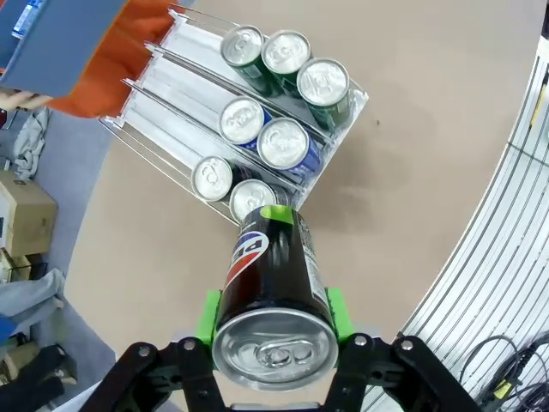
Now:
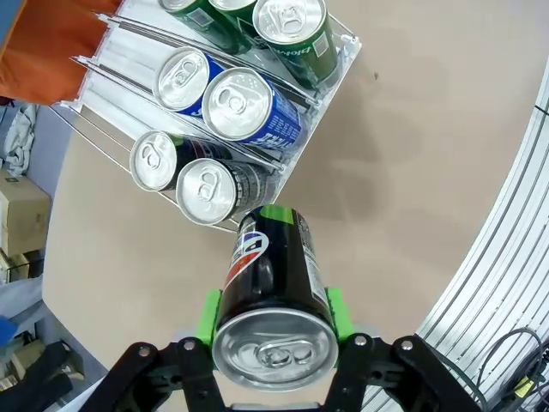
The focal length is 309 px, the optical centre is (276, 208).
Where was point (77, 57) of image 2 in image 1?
[125, 80]
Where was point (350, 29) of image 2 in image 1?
[361, 86]
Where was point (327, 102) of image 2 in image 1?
[339, 141]
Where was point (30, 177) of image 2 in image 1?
[37, 181]
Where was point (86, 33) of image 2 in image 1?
[127, 57]
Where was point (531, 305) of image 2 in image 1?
[506, 315]
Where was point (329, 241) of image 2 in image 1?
[336, 250]
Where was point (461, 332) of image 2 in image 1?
[443, 338]
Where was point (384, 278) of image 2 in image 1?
[378, 281]
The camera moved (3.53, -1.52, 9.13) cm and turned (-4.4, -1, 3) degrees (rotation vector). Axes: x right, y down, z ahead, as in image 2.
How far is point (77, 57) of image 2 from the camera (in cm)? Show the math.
Same point in image 1: (125, 80)
Lens distortion: too large to triangulate
Depth ≈ 38.1 cm
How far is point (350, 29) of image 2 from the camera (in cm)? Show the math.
Same point in image 1: (361, 86)
Lens distortion: too large to triangulate
Depth ≈ 30.4 cm
